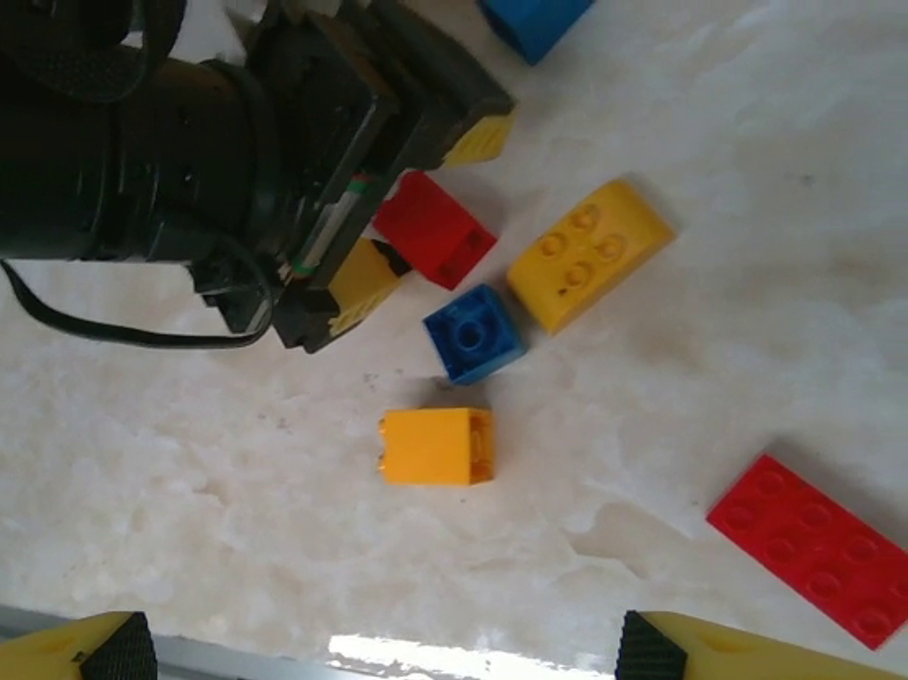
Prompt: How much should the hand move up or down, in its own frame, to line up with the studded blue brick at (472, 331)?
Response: down: 21 millimetres

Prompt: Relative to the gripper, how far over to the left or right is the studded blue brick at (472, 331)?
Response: right: 38 millimetres

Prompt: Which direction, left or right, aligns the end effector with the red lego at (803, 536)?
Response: right

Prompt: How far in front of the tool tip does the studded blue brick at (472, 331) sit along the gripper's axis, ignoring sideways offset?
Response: 191 millimetres

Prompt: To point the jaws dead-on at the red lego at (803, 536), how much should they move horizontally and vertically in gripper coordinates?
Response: right: 141 millimetres and down: 63 millimetres

